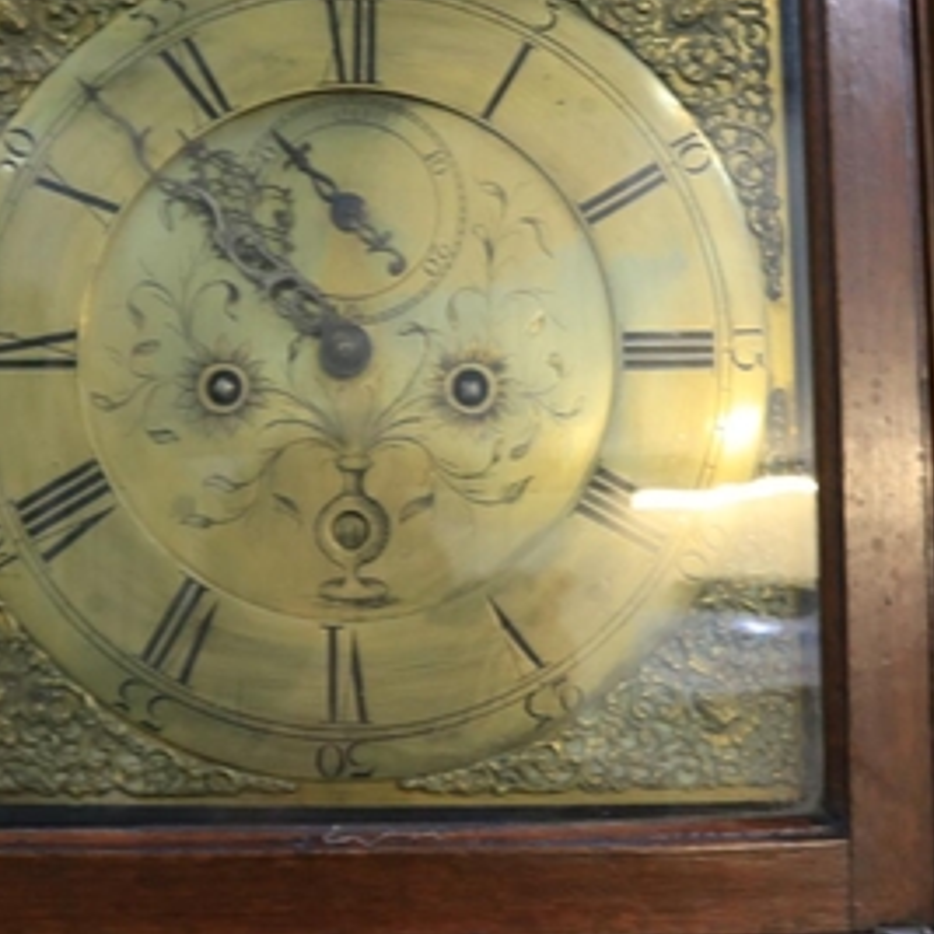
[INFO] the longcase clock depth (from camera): 117.2 cm
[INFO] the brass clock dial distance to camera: 115.9 cm
